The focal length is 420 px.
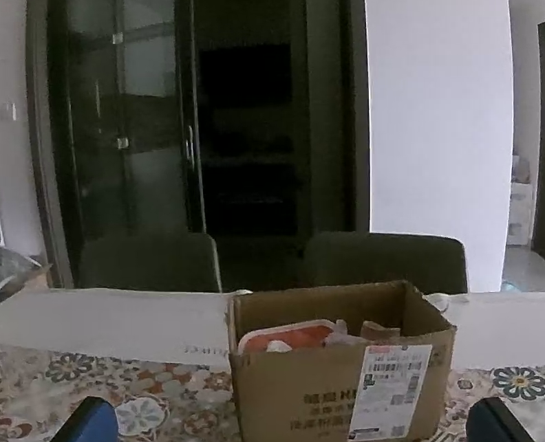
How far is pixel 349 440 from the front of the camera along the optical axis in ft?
1.39

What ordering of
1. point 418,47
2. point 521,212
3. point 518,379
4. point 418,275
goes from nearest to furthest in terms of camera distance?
point 518,379
point 418,275
point 418,47
point 521,212

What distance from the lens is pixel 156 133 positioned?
1.87 meters

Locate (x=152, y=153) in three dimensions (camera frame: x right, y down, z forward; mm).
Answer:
(-555, -322, 1900)

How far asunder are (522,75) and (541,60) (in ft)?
0.89

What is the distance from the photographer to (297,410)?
404 millimetres

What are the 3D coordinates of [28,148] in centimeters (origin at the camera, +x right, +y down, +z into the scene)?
(-122.0, -40.0, 186.0)

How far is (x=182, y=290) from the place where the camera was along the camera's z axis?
0.98m

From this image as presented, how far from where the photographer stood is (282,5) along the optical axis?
67.65 inches

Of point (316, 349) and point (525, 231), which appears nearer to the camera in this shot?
point (316, 349)

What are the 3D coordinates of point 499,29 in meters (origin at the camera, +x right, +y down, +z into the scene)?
(0.897, -0.813, 1.418)

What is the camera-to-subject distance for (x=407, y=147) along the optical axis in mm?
1594

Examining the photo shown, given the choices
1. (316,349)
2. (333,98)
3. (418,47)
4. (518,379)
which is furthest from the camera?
(333,98)

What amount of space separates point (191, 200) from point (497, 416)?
1.86 metres

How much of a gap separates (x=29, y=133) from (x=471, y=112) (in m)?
2.01

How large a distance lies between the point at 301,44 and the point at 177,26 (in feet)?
1.82

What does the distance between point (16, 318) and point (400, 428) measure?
85.7 cm

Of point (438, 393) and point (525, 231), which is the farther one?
point (525, 231)

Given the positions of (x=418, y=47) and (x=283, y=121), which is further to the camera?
(x=283, y=121)

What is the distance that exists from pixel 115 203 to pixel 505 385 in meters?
1.88

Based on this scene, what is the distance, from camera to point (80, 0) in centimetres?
176.0

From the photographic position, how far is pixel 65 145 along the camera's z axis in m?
1.93

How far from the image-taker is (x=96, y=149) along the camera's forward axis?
1940 mm
